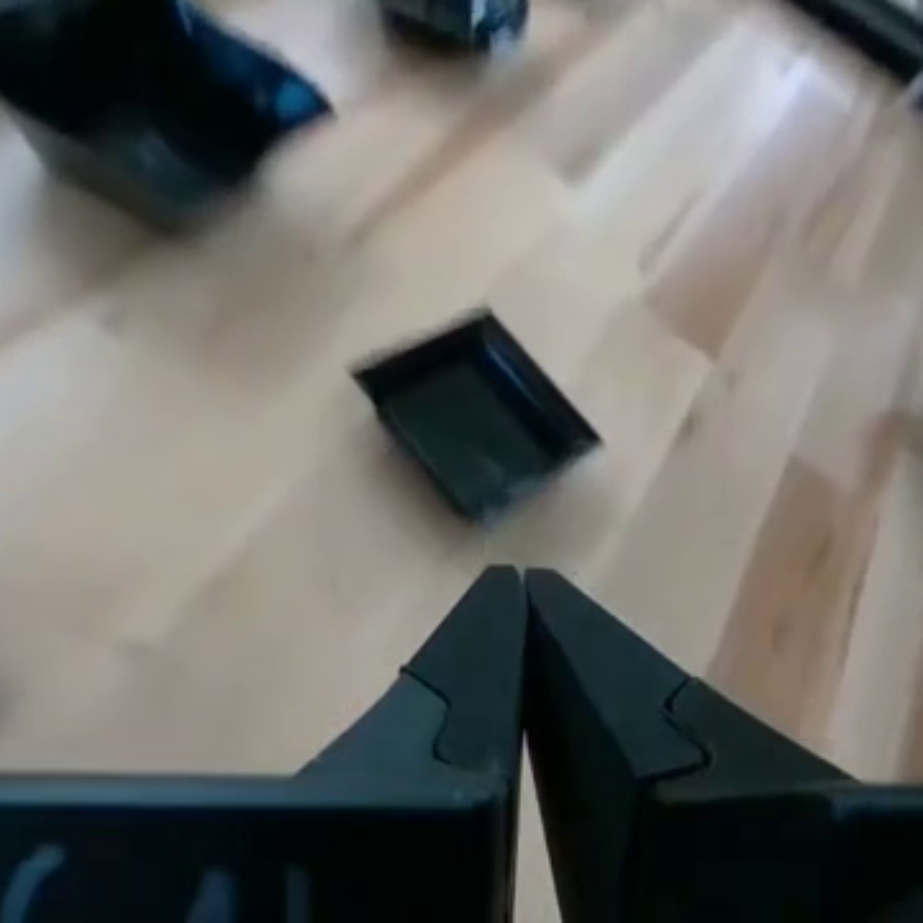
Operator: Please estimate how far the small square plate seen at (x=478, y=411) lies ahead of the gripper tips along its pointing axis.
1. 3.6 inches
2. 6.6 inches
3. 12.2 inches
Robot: 2
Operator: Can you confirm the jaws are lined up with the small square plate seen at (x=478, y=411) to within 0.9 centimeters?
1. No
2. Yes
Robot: 1
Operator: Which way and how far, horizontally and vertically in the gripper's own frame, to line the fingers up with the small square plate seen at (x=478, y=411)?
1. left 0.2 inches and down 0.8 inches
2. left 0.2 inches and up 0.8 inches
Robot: 1
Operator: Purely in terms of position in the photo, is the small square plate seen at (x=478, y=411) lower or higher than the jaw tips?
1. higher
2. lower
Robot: 1
